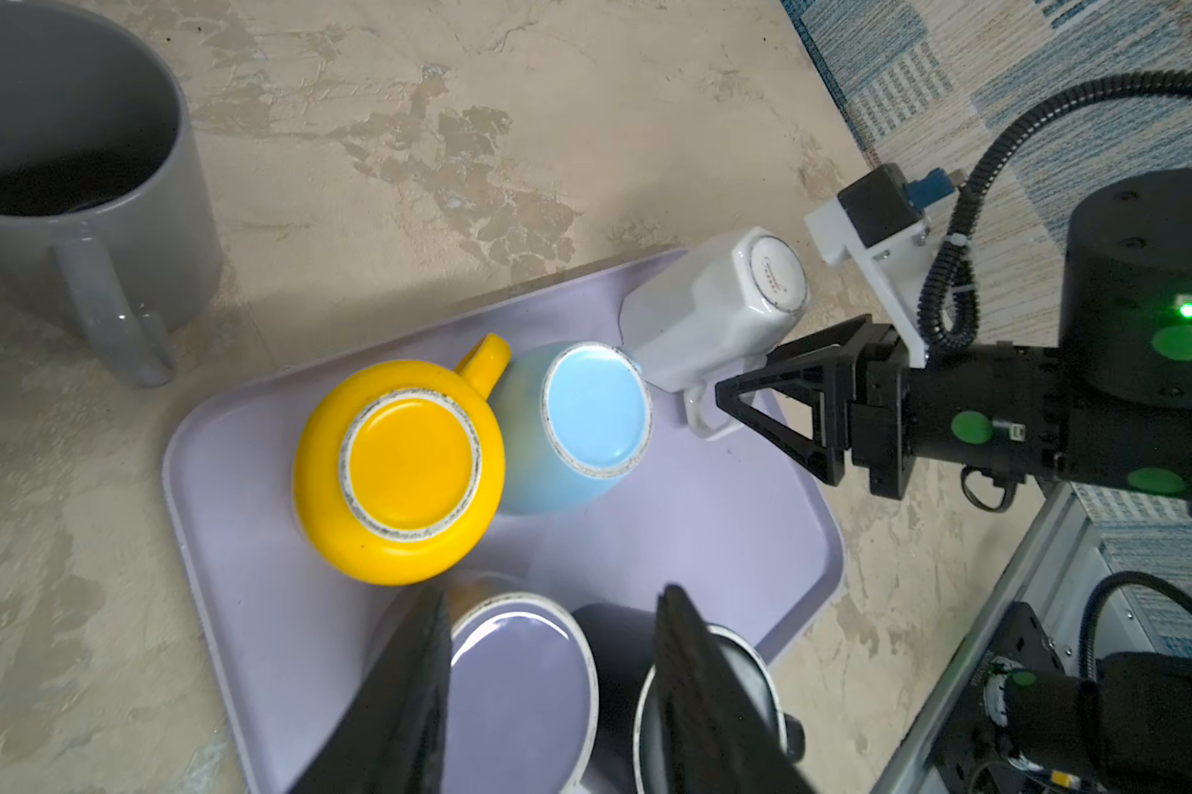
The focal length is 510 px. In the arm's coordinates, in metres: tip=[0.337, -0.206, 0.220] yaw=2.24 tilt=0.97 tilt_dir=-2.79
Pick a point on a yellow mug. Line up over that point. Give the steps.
Yellow mug: pixel (407, 467)
Going straight down, the gripper lands at: (398, 593)
Gap right in the picture ≈ -0.018 m
Gap up in the picture ≈ 0.042 m
Picture right, in the arm's axes = (cos(yaw), sin(yaw)) = (cos(2.24), sin(2.24)) = (-0.620, 0.784)
Picture up, in the arm's axes = (-sin(yaw), cos(yaw)) = (-0.784, -0.620)
Move = gap right × picture right + gap up × picture up = -0.018 × (-0.620, 0.784) + 0.042 × (-0.784, -0.620) = (-0.022, -0.040) m
Goal = tip + move = (0.337, -0.206) + (-0.022, -0.040) = (0.315, -0.246) m
Length of the move = √((-0.022)² + (-0.040)²) = 0.046 m
Lined up already (within 0.02 m)? 0.046 ≥ 0.02, so no
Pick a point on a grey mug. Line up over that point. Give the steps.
Grey mug: pixel (29, 145)
Going straight down, the gripper lands at: (398, 593)
Gap right in the picture ≈ -0.178 m
Gap up in the picture ≈ 0.160 m
Picture right, in the arm's axes = (cos(yaw), sin(yaw)) = (cos(2.24), sin(2.24)) = (-0.620, 0.784)
Picture up, in the arm's axes = (-sin(yaw), cos(yaw)) = (-0.784, -0.620)
Move = gap right × picture right + gap up × picture up = -0.178 × (-0.620, 0.784) + 0.160 × (-0.784, -0.620) = (-0.015, -0.239) m
Goal = tip + move = (0.337, -0.206) + (-0.015, -0.239) = (0.322, -0.445) m
Length of the move = √((-0.015)² + (-0.239)²) = 0.239 m
Lined up already (within 0.02 m)? 0.239 ≥ 0.02, so no
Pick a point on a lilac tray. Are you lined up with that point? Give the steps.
Lilac tray: pixel (698, 530)
Going straight down, the gripper lands at: (398, 593)
Gap right in the picture ≈ 0.196 m
Gap up in the picture ≈ 0.034 m
Picture right, in the arm's axes = (cos(yaw), sin(yaw)) = (cos(2.24), sin(2.24)) = (-0.620, 0.784)
Picture up, in the arm's axes = (-sin(yaw), cos(yaw)) = (-0.784, -0.620)
Move = gap right × picture right + gap up × picture up = 0.196 × (-0.620, 0.784) + 0.034 × (-0.784, -0.620) = (-0.148, 0.133) m
Goal = tip + move = (0.337, -0.206) + (-0.148, 0.133) = (0.189, -0.073) m
Length of the move = √((-0.148)² + 0.133²) = 0.199 m
Lined up (within 0.02 m)? 0.199 ≥ 0.02, so no
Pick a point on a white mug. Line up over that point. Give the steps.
White mug: pixel (713, 310)
Going straight down, the gripper lands at: (398, 593)
Gap right in the picture ≈ 0.143 m
Gap up in the picture ≈ 0.138 m
Picture right, in the arm's axes = (cos(yaw), sin(yaw)) = (cos(2.24), sin(2.24)) = (-0.620, 0.784)
Picture up, in the arm's axes = (-sin(yaw), cos(yaw)) = (-0.784, -0.620)
Move = gap right × picture right + gap up × picture up = 0.143 × (-0.620, 0.784) + 0.138 × (-0.784, -0.620) = (-0.197, 0.027) m
Goal = tip + move = (0.337, -0.206) + (-0.197, 0.027) = (0.140, -0.179) m
Length of the move = √((-0.197)² + 0.027²) = 0.199 m
Lined up already (within 0.02 m)? 0.199 ≥ 0.02, so no
